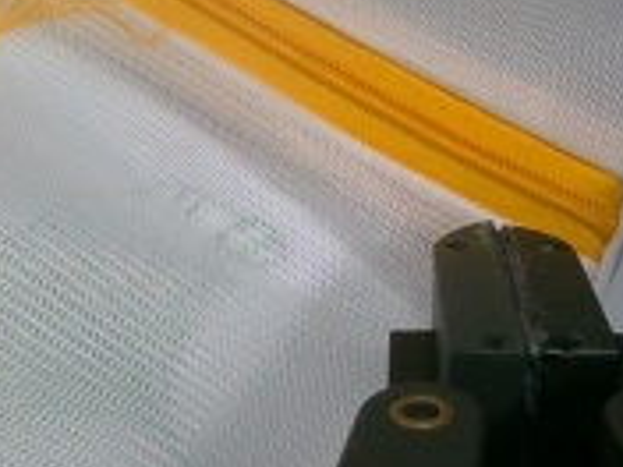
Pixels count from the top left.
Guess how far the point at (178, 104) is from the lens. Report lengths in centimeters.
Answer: Around 12.4 centimetres
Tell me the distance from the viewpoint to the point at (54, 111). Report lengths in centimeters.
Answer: Around 12.0 centimetres
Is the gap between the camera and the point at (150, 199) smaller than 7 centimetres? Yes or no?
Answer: No
